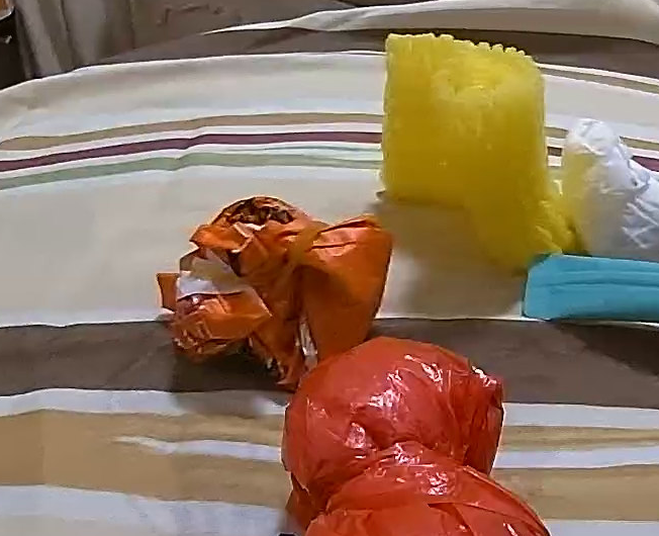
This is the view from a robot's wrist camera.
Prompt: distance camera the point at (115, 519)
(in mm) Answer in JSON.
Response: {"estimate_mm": 134}

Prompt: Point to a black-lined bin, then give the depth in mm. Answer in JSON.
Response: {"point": null, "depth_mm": null}

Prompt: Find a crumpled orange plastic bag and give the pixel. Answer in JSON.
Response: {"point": [278, 292]}

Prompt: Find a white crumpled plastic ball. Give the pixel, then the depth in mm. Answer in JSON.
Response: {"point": [617, 201], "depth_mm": 182}

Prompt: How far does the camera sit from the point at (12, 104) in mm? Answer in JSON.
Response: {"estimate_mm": 349}

